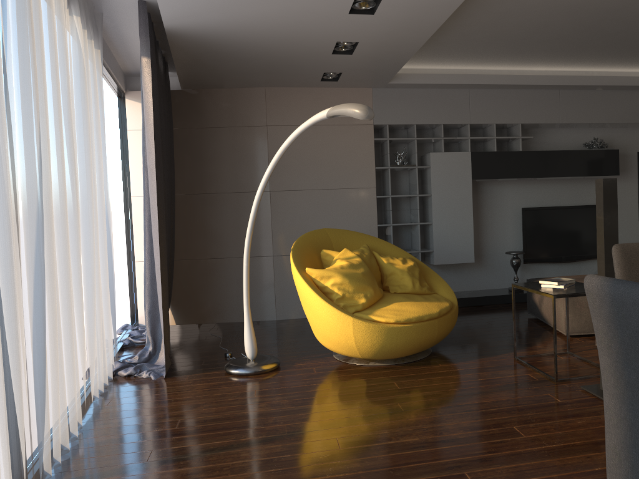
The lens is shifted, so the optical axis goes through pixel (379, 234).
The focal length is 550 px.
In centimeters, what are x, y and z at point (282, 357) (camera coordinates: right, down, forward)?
(-78, 98, 437)

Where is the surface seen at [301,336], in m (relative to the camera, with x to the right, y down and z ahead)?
(-0.73, 0.95, 5.10)

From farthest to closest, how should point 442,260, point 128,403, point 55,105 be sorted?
1. point 442,260
2. point 128,403
3. point 55,105

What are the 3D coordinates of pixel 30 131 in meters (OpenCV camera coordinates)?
(-1.48, -0.43, 2.32)

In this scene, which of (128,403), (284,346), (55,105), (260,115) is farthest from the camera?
(260,115)

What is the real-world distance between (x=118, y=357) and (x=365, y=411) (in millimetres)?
2560

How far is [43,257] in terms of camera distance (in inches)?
92.4

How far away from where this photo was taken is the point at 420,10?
3.78m

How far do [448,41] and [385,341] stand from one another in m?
2.93

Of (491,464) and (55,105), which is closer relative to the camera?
(491,464)

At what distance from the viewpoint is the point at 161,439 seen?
9.29 ft

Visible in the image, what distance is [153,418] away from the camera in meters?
3.14

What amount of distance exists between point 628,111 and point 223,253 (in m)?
5.10

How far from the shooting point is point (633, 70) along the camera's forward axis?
6.54 m

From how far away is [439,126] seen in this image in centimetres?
633

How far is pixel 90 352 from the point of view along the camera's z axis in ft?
11.0

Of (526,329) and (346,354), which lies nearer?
(346,354)

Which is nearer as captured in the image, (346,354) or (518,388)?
(518,388)

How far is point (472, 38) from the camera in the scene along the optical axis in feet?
16.6

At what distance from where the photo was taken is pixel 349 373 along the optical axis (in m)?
3.85

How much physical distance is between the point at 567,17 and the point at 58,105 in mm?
3840

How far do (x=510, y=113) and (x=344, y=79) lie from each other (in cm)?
205

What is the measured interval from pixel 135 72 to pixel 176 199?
139 cm
